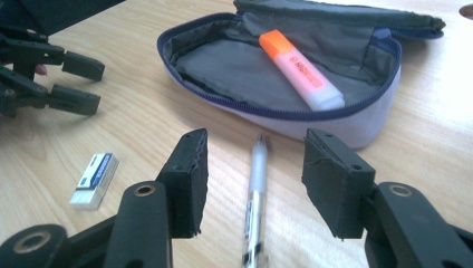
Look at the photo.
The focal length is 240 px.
how long is the white eraser actually, not in the image
Options: 213 mm | 75 mm | 126 mm | 44 mm
44 mm
Can I get the width of the white eraser?
Options: 10 mm | 20 mm | 41 mm | 5 mm
20 mm
What's the z-distance of the white eraser from the camera?
Options: 329 mm | 175 mm | 93 mm
175 mm
Length of the straight line joining the orange-capped highlighter at x=319, y=92 and the pencil case at x=218, y=61?
Options: 122 mm | 61 mm
122 mm
